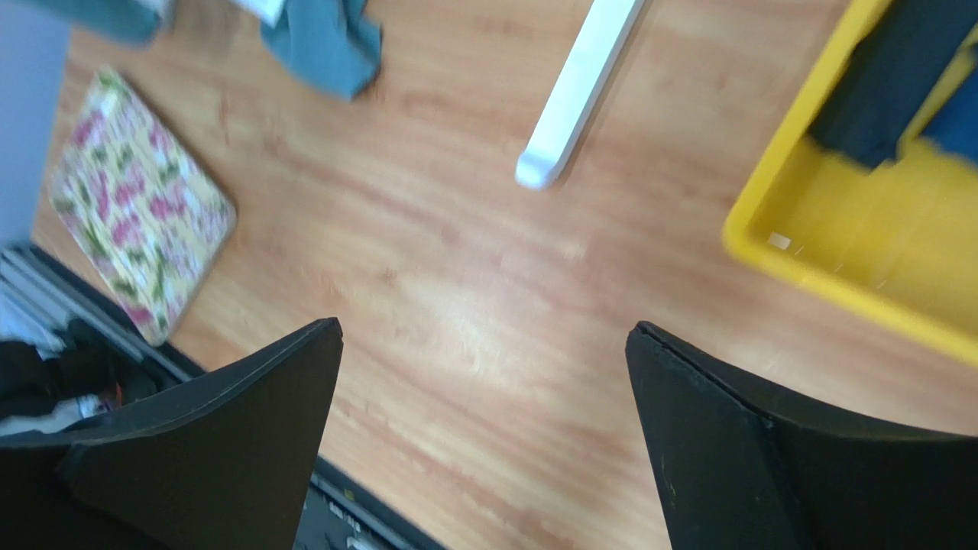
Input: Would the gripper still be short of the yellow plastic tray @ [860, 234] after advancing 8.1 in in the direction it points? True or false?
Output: false
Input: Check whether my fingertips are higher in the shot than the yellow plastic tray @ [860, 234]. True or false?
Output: false
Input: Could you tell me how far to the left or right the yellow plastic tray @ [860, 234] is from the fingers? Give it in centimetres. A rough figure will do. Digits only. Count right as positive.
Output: 24
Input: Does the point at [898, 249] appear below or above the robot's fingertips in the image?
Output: above
